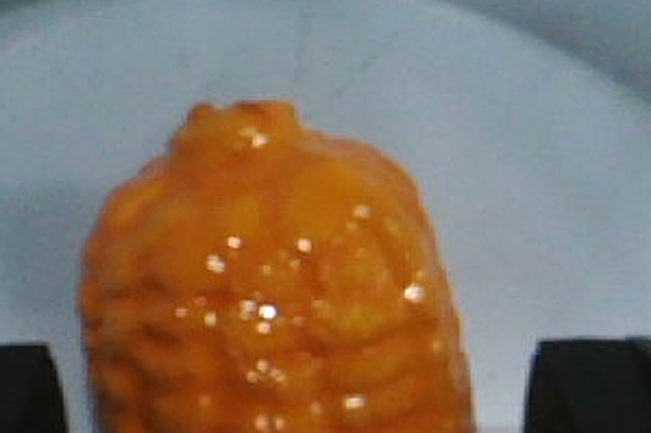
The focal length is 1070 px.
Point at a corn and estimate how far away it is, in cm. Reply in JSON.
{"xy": [273, 329], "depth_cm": 11.4}
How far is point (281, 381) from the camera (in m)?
0.113
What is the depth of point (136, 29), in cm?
14.6
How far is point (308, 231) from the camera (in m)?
0.117
